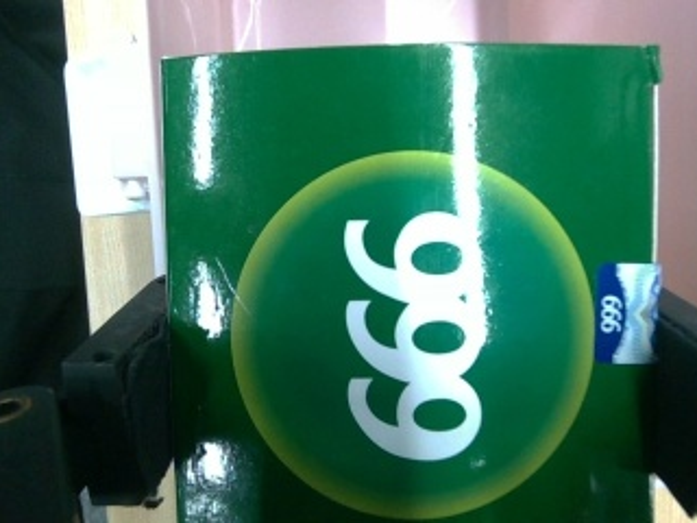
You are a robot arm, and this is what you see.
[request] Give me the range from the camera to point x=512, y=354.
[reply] 7.1 centimeters
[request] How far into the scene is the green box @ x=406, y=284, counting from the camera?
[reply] 7.0 centimeters
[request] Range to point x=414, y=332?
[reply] 7.0 centimeters
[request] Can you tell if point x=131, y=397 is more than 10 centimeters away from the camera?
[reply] No
